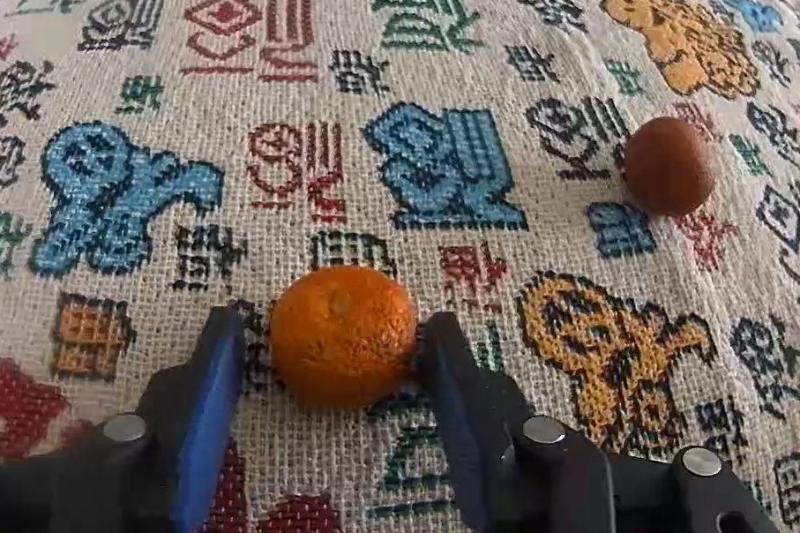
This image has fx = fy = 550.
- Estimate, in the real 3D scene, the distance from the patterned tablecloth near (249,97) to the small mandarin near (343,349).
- 10.3cm.
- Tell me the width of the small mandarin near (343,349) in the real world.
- 3.1cm.
